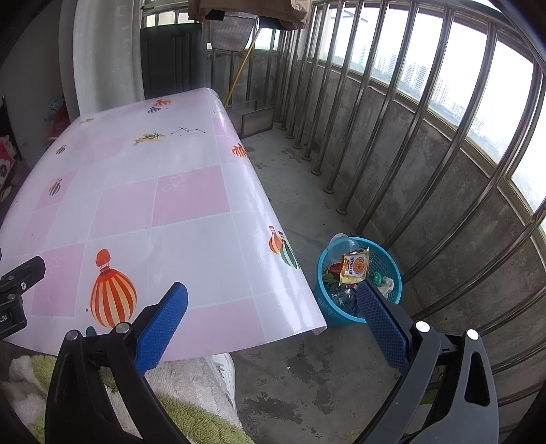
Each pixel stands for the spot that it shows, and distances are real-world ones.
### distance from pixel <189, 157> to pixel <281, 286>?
24.8 cm

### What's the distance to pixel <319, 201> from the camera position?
100.1 cm

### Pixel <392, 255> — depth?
81.7 cm

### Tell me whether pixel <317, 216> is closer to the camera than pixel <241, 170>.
No

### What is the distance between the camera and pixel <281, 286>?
18.9 cm

